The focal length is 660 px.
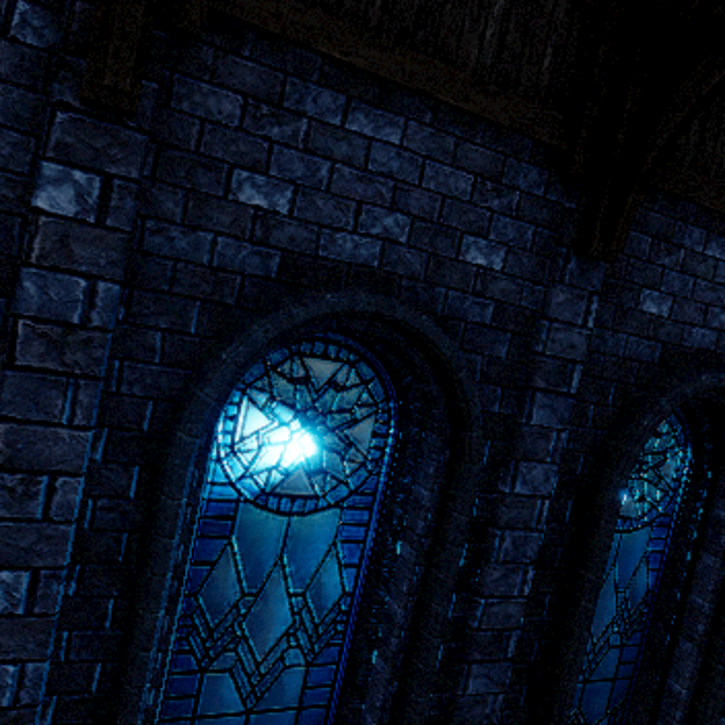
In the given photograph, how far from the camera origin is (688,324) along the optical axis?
194 inches

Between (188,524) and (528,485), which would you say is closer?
(188,524)

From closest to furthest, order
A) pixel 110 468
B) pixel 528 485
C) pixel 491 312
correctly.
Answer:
pixel 110 468 → pixel 491 312 → pixel 528 485

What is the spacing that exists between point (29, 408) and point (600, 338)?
11.7 ft

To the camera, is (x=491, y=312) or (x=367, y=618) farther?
(x=367, y=618)

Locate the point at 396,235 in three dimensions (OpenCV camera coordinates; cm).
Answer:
(21, -75, 386)

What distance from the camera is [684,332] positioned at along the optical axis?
491 cm

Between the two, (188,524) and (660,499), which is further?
(660,499)

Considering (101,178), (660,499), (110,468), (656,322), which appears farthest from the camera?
(660,499)

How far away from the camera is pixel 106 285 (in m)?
3.25

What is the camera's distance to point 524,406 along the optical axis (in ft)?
14.3

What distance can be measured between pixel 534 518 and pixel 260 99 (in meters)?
3.20

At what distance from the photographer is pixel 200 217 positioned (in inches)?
135

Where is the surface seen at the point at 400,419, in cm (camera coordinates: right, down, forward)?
(27, 38, 453)

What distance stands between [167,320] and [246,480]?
48.5 inches

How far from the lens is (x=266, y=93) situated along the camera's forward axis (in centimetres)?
344

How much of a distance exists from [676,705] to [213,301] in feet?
17.2

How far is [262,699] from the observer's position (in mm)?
4487

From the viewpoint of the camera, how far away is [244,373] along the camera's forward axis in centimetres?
359

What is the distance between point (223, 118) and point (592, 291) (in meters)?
2.61

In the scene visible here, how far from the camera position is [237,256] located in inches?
139

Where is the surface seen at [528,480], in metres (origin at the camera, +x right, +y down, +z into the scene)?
(1.15, 0.81, 4.47)

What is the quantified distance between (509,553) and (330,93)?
316 cm
